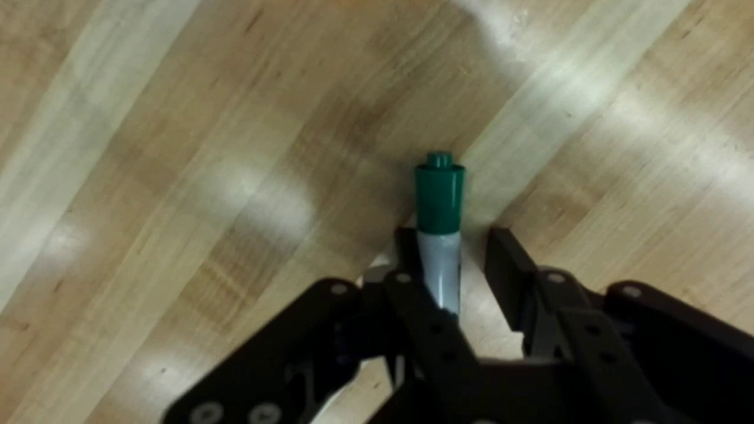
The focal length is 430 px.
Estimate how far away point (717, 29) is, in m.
0.152
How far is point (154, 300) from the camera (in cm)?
17.8
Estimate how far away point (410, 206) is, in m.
0.169
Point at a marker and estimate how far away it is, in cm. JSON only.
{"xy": [438, 174], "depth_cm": 14.6}
